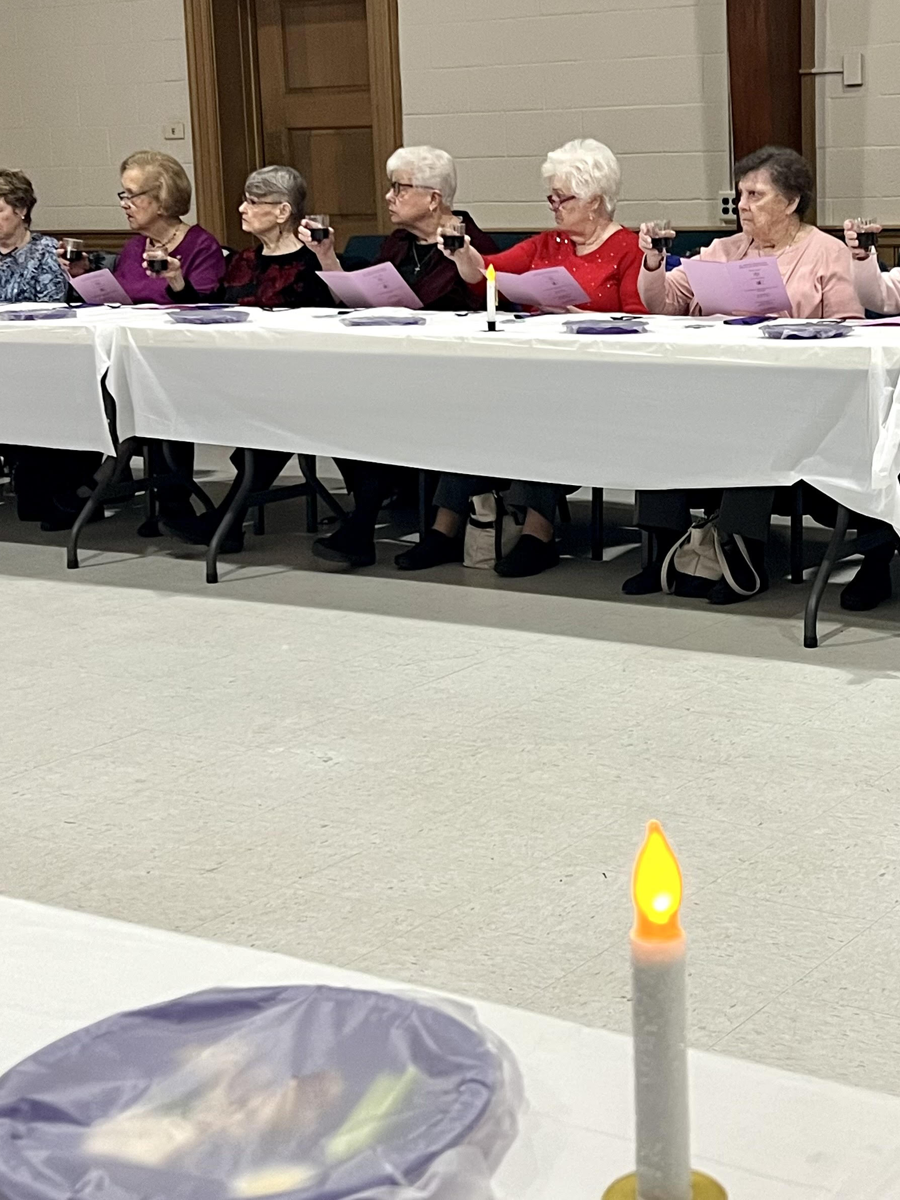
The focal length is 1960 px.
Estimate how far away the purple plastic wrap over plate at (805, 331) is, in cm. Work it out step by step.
Edges: (759, 330), (852, 329)
Physical span ≈ 18.2 cm
Span in pixels = sqrt((852 - 759)^2 + (330 - 329)^2) = 93 px
Depth = focal length * physical span / span in pixels = 1960 * 18.2 / 93 = 383.6 cm
